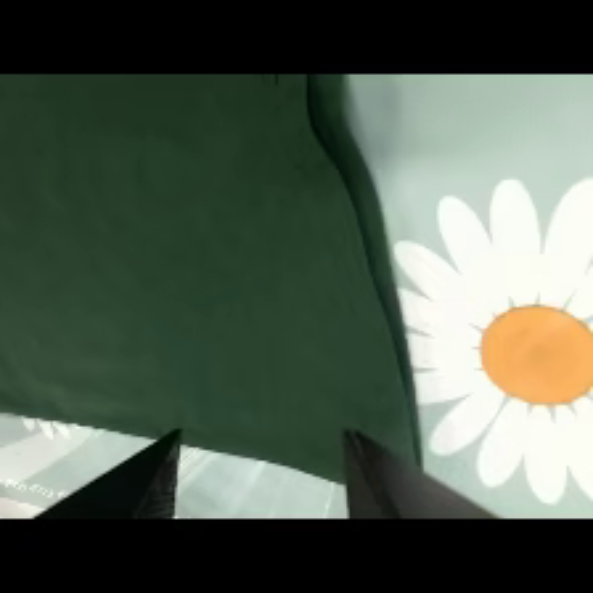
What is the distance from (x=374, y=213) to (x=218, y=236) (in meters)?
0.074

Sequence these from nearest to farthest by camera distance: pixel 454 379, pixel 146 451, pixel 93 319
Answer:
pixel 146 451, pixel 454 379, pixel 93 319

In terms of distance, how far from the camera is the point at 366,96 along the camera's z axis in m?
0.205

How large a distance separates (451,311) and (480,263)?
2.2cm

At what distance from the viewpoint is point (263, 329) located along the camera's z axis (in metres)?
0.280

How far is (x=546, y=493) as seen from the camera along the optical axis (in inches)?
9.49

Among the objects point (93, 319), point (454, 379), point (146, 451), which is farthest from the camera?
point (93, 319)

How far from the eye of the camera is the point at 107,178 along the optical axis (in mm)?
284

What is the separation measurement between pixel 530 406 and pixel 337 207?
0.104 meters

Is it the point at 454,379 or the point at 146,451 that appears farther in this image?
the point at 454,379

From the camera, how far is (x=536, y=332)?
21.3 cm

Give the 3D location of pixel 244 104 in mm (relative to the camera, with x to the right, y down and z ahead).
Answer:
(-5, -85, 229)

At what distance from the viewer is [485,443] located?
0.246 metres

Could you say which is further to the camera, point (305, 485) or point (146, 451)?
point (305, 485)

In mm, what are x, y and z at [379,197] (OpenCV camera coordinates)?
(44, -48, 220)

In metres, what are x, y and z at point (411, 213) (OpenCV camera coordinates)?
(0.055, -0.042, 0.217)

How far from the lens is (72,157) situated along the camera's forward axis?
28.8 centimetres

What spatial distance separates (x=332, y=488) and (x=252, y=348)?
0.085 metres

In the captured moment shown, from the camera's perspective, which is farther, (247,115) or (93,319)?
(93,319)

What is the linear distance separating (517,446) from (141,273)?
0.615ft

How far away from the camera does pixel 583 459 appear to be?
0.743 ft

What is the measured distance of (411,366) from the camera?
0.248 metres
